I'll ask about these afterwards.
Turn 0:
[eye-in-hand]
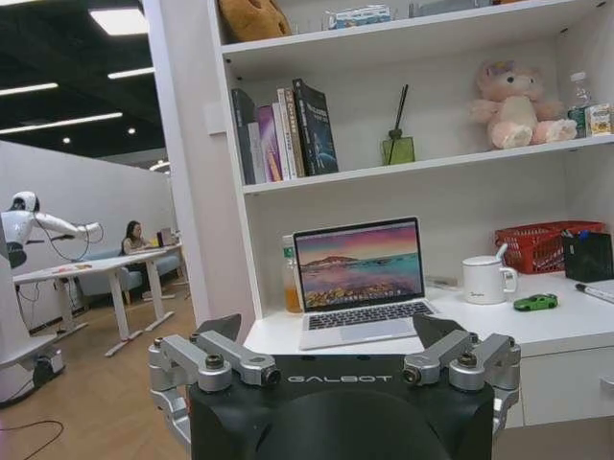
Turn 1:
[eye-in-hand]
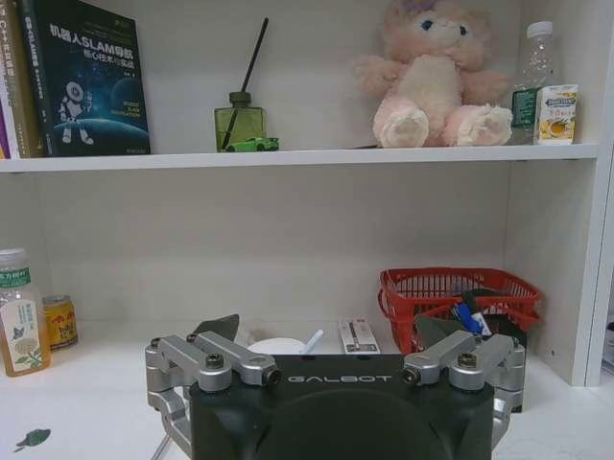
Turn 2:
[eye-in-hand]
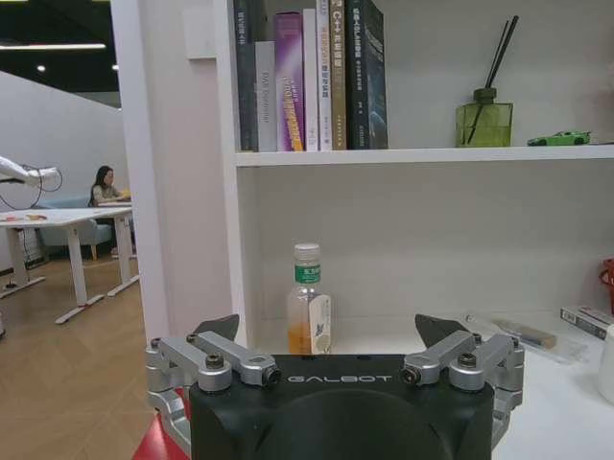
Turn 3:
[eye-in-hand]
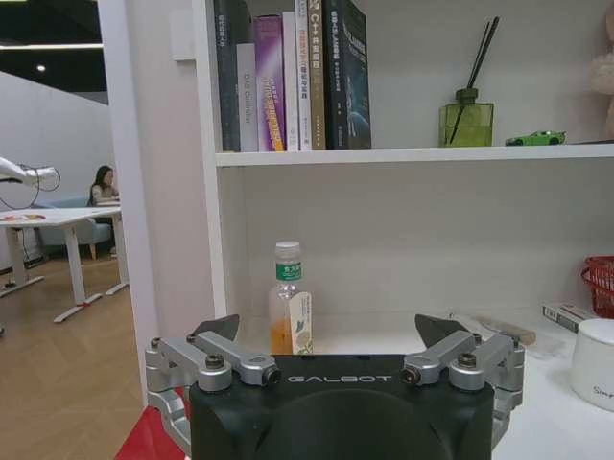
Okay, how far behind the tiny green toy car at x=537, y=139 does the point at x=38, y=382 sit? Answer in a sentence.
I'd say 1.436 metres.
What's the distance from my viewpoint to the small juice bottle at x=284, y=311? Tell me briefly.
About 0.592 metres from the camera.
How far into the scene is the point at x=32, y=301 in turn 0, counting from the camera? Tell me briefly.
About 4.205 metres.
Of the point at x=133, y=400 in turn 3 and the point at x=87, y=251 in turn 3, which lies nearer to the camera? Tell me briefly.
Going with the point at x=133, y=400 in turn 3.
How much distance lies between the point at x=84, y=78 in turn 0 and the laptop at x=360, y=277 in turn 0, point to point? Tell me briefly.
Around 6.001 metres.
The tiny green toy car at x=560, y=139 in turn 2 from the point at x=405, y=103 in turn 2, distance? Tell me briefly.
Roughly 0.296 metres in a straight line.
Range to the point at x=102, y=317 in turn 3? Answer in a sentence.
It's roughly 2.810 metres from the lens.
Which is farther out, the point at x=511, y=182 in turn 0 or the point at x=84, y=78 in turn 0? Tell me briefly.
The point at x=84, y=78 in turn 0, by depth.
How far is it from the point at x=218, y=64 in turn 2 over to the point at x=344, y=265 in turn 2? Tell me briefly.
About 0.463 metres, straight-line.
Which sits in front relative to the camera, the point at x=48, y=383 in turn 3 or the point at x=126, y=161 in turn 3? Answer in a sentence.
The point at x=126, y=161 in turn 3 is nearer the lens.
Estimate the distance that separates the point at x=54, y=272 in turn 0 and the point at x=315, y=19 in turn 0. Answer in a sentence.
They're about 3.398 metres apart.
